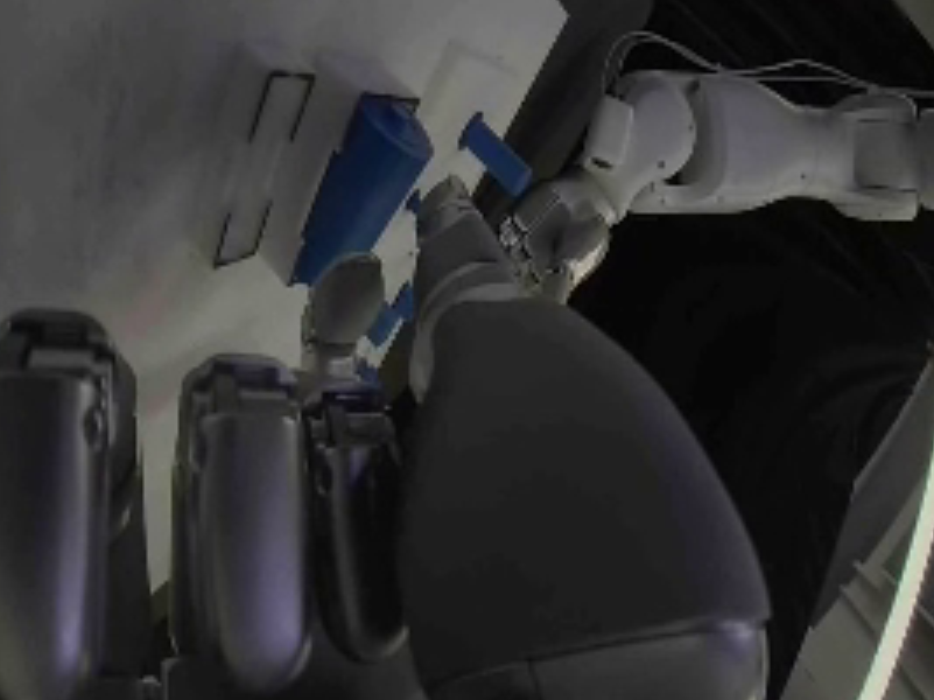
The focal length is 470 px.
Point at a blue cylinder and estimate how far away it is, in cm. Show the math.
Position in the image: (386, 148)
Edges: (322, 180), (394, 214)
Size in pixels = √((394 - 322)² + (214 - 180)²) = 80 px
Actual size ≈ 2.6 cm
Distance from the camera = focal length · actual size / size in pixels = 470 · 2.6 / 80 = 15.3 cm
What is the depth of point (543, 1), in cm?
25.9
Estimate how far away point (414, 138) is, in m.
0.16
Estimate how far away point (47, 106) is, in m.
0.08
